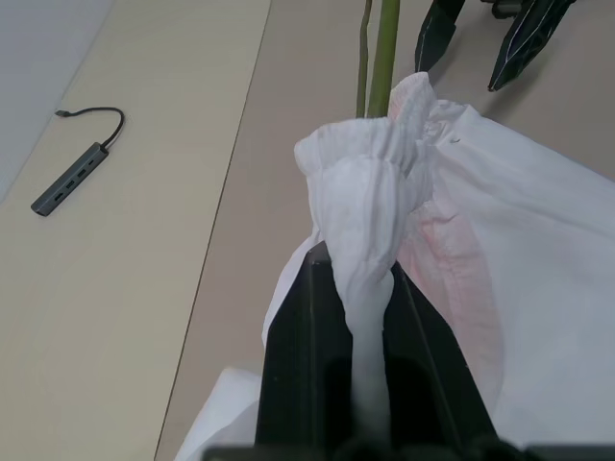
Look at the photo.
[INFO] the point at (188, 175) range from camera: 390 mm
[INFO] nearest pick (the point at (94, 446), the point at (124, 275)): The point at (94, 446)
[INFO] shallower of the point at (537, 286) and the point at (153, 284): The point at (537, 286)
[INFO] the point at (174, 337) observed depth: 290 mm
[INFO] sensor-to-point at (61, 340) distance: 344 mm
